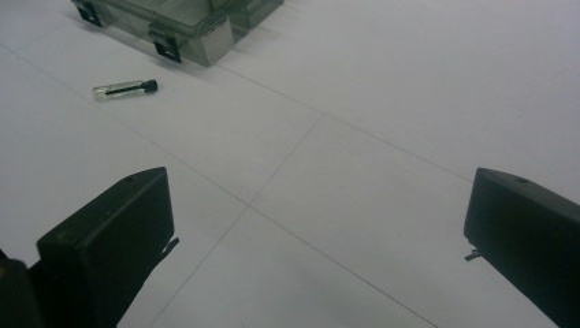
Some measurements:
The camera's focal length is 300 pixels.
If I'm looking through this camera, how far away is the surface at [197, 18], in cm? 28.5 cm
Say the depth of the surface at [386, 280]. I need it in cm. 16.4 cm
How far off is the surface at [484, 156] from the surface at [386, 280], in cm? 11.3 cm
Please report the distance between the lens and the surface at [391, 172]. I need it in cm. 20.0 cm
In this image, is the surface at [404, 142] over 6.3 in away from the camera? Yep
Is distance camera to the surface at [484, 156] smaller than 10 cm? Nope
